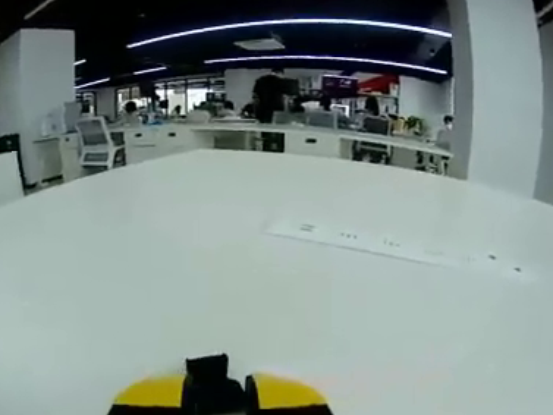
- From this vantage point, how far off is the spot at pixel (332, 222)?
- 337 mm
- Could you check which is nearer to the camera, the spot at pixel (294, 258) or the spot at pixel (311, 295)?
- The spot at pixel (311, 295)
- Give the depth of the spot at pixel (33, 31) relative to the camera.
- 2925 mm
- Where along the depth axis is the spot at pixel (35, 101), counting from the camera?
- 3228 mm
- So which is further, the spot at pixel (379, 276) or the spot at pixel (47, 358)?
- The spot at pixel (379, 276)
